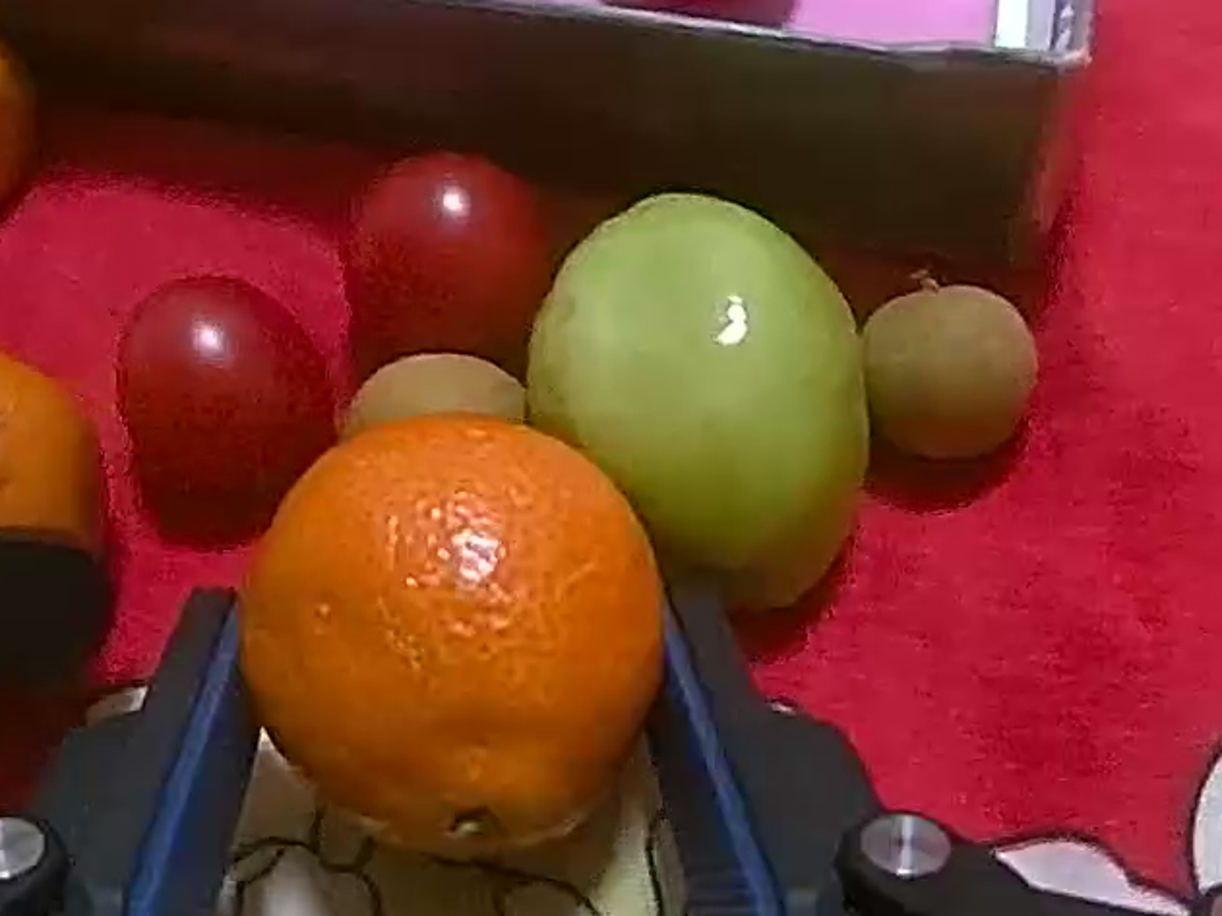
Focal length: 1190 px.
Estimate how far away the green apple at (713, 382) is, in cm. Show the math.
Physical span ≈ 4.6 cm
Opposite edges: (580, 244), (850, 525)
Span in the image = sqrt((850 - 580)^2 + (525 - 244)^2) = 390 px
Depth = focal length * physical span / span in the image = 1190 * 4.6 / 390 = 14.0 cm
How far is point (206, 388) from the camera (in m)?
0.15
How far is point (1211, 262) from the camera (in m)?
0.14
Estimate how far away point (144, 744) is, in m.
0.09
